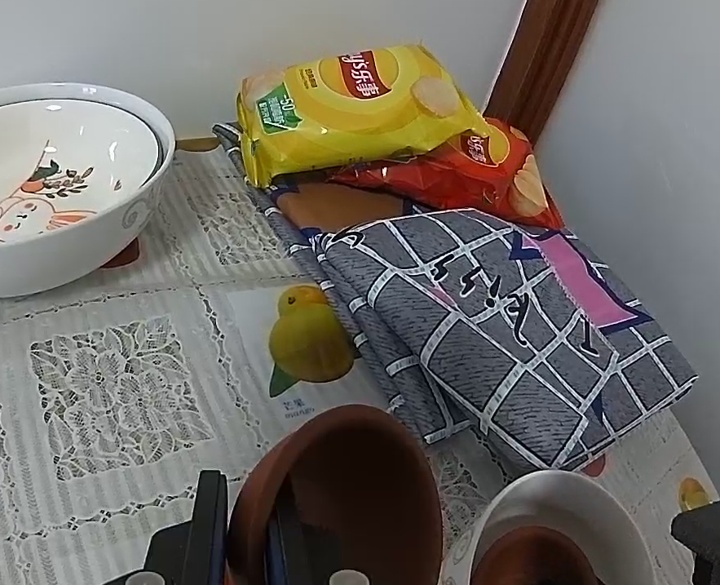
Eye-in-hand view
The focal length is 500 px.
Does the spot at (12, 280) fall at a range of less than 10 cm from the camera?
Nope
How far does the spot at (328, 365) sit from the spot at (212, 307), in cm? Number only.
7.3
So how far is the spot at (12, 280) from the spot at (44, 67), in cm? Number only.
19.8
